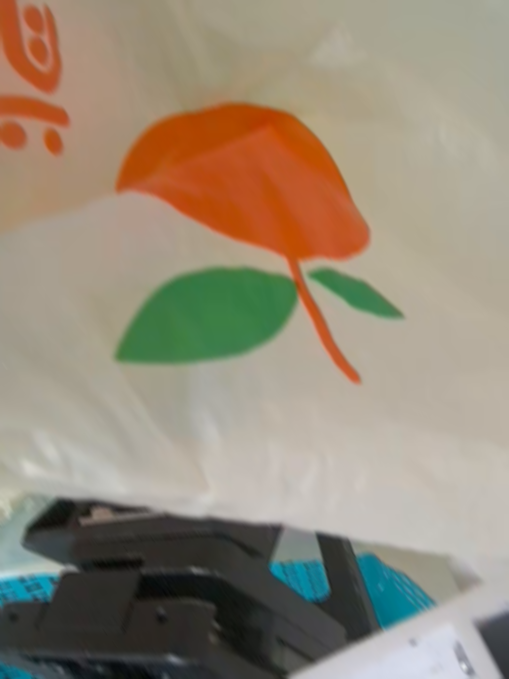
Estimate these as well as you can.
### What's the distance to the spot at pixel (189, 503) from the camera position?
0.073 m

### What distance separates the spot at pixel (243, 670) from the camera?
0.117 m

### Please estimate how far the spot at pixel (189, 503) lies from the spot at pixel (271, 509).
0.010 m

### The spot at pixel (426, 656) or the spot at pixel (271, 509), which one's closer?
The spot at pixel (271, 509)

